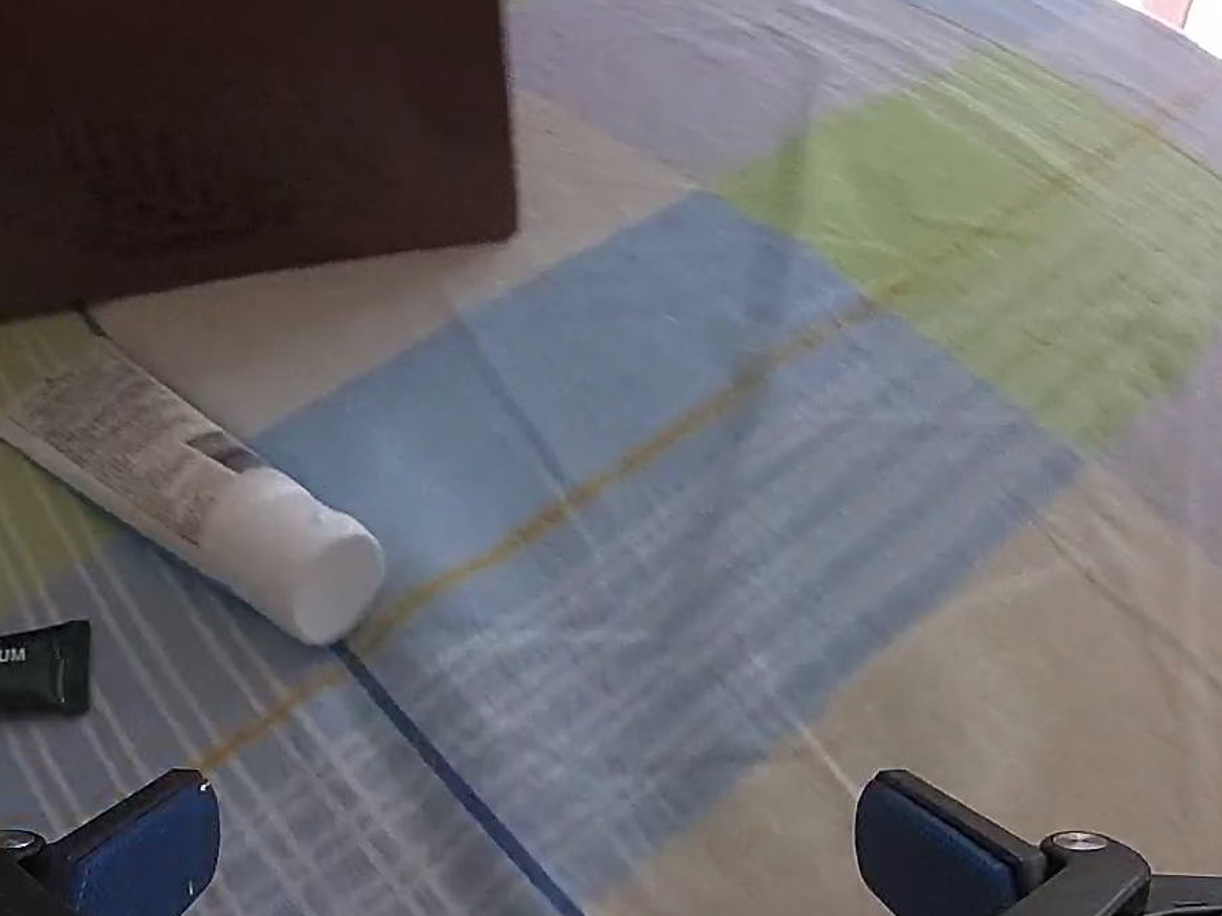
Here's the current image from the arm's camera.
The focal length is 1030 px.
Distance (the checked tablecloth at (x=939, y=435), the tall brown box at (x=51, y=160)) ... 25.3 cm.
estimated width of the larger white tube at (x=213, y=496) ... 3.1 cm.
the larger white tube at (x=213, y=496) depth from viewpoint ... 22.1 cm.
